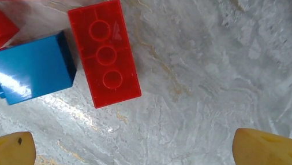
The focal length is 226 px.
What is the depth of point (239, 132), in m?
0.089
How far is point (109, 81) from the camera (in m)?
0.145
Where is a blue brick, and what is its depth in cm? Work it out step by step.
Location: (33, 68)
Edges: (24, 44), (39, 96)
Size in pixels = sqrt((39 - 24)^2 + (96 - 44)^2) = 54 px
Actual size ≈ 3.1 cm
Distance = focal length * actual size / size in pixels = 226 * 3.1 / 54 = 13.0 cm
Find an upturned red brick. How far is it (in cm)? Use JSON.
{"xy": [103, 53], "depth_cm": 14.2}
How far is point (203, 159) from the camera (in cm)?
19.6
